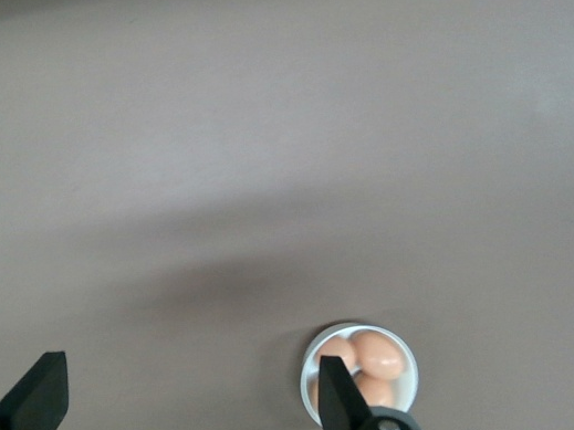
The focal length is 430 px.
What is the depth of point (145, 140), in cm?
46.1
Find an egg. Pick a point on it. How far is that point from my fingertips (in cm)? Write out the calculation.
Where the fingertips would meet: at (196, 364), depth ≈ 16.4 cm
Egg: at (381, 358), depth ≈ 43.8 cm
Forward = object depth - fingertip depth = 43.8 - 16.4 = 27.4 cm
Right of the fingertips ≈ 17.1 cm
Down from the fingertips ≈ 9.5 cm
Total distance = √(forward² + right² + down²) = √(27.4² + 17.1² + 9.5²) = 33.7 cm
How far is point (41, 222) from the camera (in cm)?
46.2
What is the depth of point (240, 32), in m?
0.457
